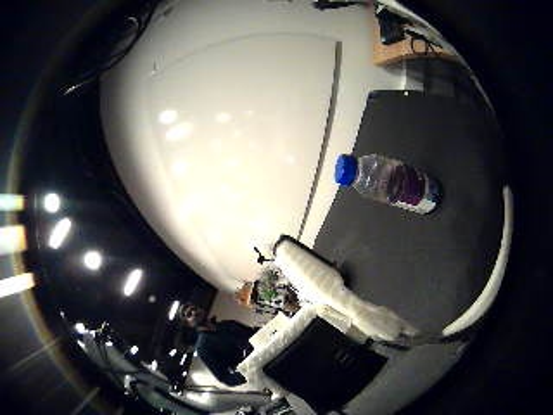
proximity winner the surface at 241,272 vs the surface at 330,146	The surface at 330,146.
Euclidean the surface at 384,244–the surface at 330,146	50.7 cm.
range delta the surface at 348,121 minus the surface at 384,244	22.7 cm.
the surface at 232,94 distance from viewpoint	50.7 cm.
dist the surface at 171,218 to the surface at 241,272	150.4 cm.
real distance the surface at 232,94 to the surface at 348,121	56.5 cm.
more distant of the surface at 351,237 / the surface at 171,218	The surface at 171,218.
